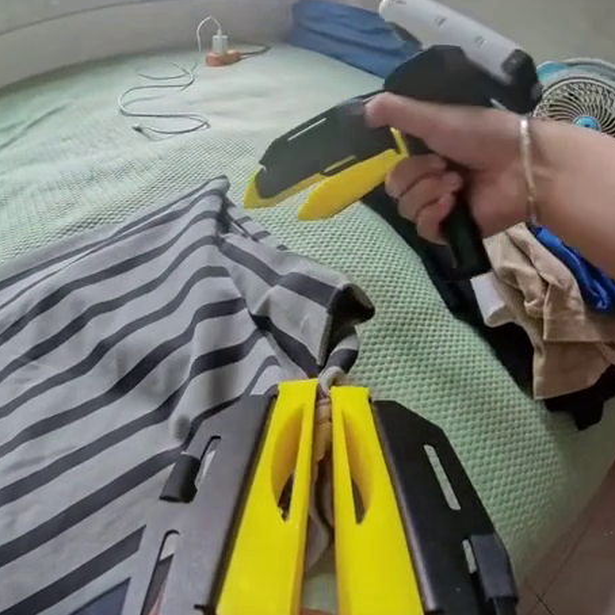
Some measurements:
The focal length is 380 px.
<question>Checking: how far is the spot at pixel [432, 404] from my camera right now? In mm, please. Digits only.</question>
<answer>370</answer>
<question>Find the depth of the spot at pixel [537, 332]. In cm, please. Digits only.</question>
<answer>37.1</answer>
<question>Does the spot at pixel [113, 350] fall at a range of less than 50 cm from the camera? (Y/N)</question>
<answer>Y</answer>
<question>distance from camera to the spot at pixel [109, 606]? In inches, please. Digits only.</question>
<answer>7.9</answer>
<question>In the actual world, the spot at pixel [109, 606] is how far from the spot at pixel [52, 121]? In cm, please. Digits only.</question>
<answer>110.6</answer>
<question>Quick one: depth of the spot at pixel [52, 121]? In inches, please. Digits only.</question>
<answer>33.1</answer>
